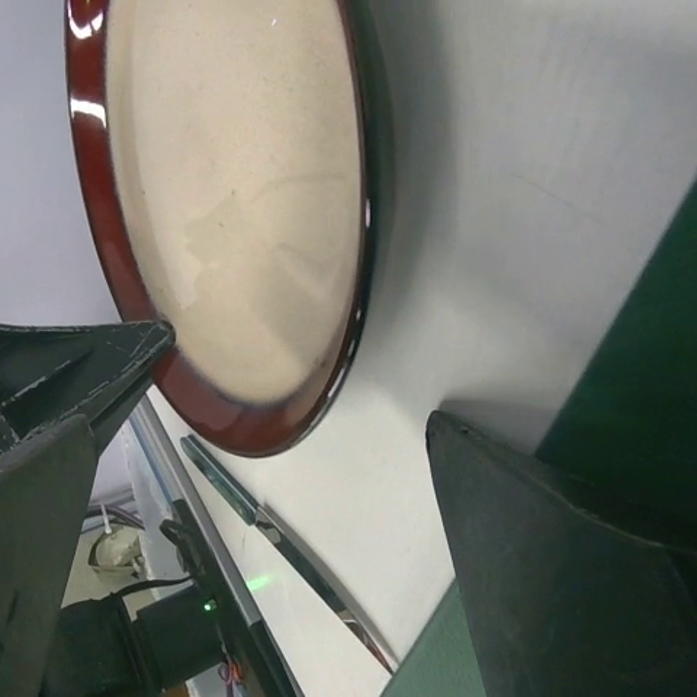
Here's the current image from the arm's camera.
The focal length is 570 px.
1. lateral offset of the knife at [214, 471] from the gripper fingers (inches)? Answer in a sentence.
Taken left-right from the claw, the knife at [214, 471] is located 1.2 inches left.
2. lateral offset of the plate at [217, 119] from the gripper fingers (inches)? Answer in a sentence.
Taken left-right from the claw, the plate at [217, 119] is located 0.6 inches left.
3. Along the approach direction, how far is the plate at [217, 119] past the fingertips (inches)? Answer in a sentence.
The remaining forward travel before the fingers are even with the plate at [217, 119] is 4.2 inches.
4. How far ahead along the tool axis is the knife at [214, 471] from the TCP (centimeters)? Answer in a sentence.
In the gripper's forward direction, the gap from the tips to the knife at [214, 471] measures 8.9 centimeters.
